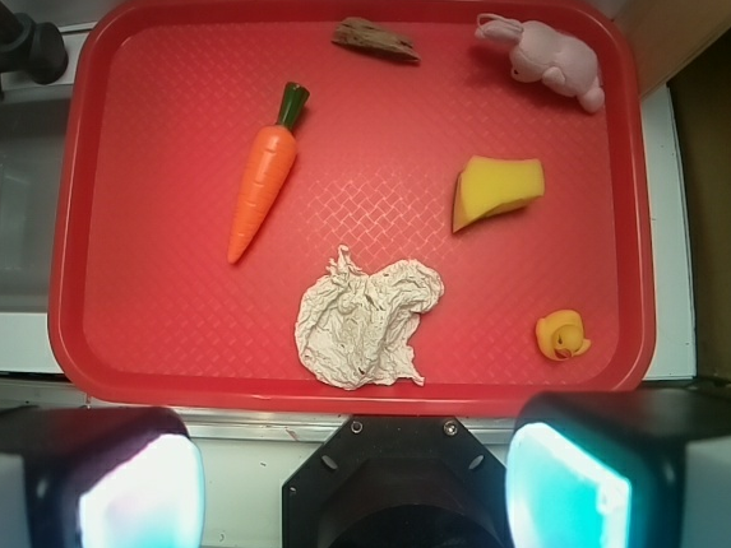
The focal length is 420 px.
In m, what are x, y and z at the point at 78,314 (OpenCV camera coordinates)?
(-0.209, 0.029, 0.288)

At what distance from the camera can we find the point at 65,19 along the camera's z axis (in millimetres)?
316

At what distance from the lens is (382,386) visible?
0.937 ft

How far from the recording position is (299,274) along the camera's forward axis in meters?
0.299

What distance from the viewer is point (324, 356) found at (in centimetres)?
28.1

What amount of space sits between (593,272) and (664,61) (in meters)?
0.156

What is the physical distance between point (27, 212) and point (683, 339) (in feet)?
1.659

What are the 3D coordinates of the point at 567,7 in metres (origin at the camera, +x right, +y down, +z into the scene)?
(0.151, -0.199, 0.306)

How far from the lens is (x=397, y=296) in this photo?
276 millimetres

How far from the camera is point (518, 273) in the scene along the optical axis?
298mm

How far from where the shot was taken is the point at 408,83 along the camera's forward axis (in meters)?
0.315

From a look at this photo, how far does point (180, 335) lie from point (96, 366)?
0.064 metres

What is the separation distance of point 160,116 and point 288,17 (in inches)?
4.92

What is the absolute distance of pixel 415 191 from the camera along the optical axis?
0.306 meters

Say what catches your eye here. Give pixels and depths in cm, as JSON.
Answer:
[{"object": "red tray", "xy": [81, 339], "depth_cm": 28.6}, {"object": "yellow sponge", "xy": [496, 190], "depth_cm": 28.2}, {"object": "pink plush animal", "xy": [546, 59], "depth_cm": 29.0}, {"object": "toy carrot", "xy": [264, 175], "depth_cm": 28.9}, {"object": "grey sink", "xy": [5, 210], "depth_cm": 30.5}, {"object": "yellow duck", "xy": [561, 337], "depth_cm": 27.5}]
